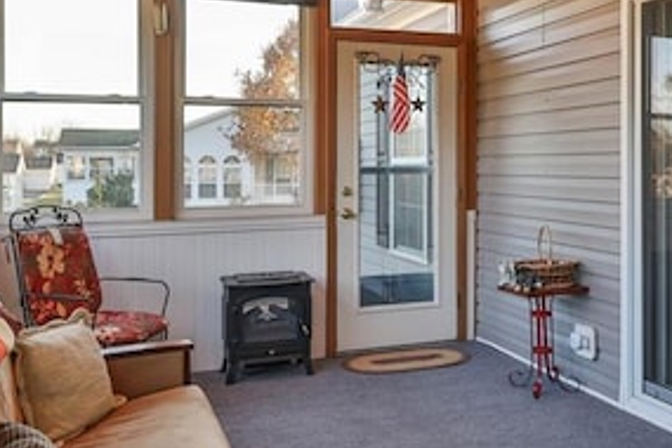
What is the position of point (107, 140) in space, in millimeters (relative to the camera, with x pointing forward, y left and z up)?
(4968, 1389, 529)

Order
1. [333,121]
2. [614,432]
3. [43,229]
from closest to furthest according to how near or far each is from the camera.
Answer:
[614,432] < [43,229] < [333,121]

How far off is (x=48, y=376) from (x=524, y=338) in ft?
9.98

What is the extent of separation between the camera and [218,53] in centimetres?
510

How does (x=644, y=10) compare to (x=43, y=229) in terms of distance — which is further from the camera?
(x=43, y=229)

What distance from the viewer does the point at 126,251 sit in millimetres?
4928

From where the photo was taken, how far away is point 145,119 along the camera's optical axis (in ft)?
16.3

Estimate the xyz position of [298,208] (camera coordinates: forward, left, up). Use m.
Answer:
(5.31, 0.24, 0.11)

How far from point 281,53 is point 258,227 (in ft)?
3.85

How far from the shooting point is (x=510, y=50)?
5.00 meters

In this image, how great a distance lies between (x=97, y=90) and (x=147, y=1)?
0.63 metres

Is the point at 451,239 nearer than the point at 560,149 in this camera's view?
No

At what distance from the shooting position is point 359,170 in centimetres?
535

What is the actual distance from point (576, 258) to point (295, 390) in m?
1.75

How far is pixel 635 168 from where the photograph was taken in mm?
3799

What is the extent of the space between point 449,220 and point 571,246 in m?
1.26

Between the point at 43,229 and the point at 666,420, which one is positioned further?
the point at 43,229

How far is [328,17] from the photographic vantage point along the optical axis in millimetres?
5168

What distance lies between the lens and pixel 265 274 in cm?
500

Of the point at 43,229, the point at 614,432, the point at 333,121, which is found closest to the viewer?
the point at 614,432

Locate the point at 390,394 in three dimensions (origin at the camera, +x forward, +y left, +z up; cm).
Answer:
(436, -31, -93)

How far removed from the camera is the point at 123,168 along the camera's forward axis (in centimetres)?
501

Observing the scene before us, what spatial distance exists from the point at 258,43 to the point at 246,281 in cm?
158
